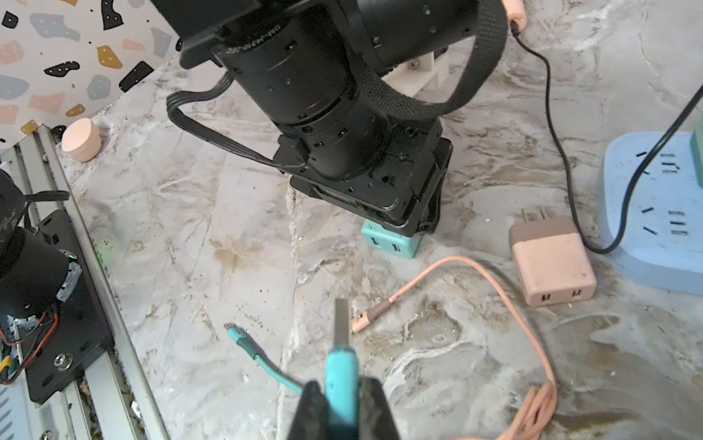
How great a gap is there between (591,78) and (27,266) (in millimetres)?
511

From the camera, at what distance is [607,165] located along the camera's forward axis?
0.28 metres

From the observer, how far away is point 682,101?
0.32 meters

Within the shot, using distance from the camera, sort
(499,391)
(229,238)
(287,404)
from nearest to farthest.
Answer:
(499,391)
(287,404)
(229,238)

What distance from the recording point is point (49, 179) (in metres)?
0.52

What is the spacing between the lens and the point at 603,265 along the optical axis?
281 mm

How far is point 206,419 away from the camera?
30.8 cm

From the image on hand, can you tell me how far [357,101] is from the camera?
210mm

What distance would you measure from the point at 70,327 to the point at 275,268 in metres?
0.19

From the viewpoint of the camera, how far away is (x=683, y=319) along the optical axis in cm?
25.4

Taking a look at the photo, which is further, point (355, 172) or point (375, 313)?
point (375, 313)

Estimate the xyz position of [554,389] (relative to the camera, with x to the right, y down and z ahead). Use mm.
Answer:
(115, 87, 251)

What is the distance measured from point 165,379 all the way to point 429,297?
20.9 cm

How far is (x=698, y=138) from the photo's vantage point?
25.5 cm

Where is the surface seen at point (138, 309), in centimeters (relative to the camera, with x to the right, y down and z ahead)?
(-18.8, 7.1, 37.5)

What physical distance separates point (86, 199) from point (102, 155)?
0.06 metres

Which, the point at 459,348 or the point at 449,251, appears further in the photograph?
the point at 449,251

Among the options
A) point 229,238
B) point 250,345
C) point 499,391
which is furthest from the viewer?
point 229,238

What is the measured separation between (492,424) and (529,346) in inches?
1.92

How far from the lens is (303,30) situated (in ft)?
0.55

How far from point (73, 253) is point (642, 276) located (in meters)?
0.49

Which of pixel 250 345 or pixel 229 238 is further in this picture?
pixel 229 238

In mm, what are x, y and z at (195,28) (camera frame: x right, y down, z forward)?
(-58, -66, 146)
